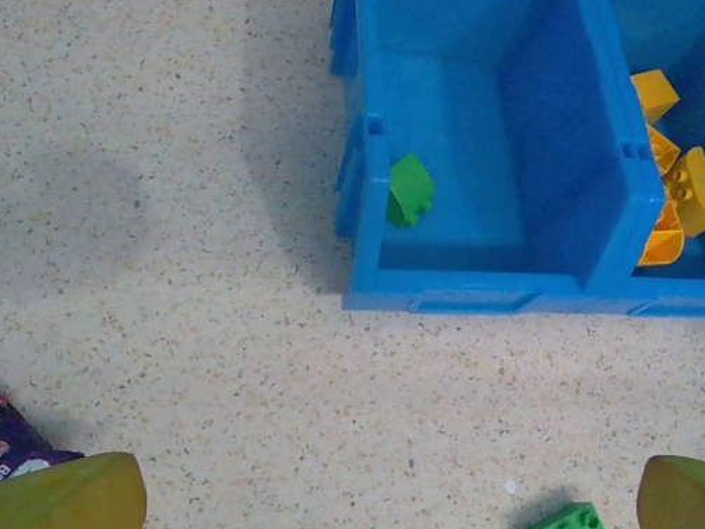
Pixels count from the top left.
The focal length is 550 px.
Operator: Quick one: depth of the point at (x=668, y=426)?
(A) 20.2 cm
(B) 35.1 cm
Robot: B
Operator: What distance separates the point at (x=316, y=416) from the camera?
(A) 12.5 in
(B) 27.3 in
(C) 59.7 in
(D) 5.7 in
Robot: A
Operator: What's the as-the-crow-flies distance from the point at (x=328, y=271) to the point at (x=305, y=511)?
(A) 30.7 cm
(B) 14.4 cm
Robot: B
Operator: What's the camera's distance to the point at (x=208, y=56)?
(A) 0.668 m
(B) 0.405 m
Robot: B
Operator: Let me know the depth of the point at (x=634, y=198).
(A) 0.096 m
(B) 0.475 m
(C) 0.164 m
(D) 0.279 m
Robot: D
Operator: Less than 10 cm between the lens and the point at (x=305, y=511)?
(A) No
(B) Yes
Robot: A
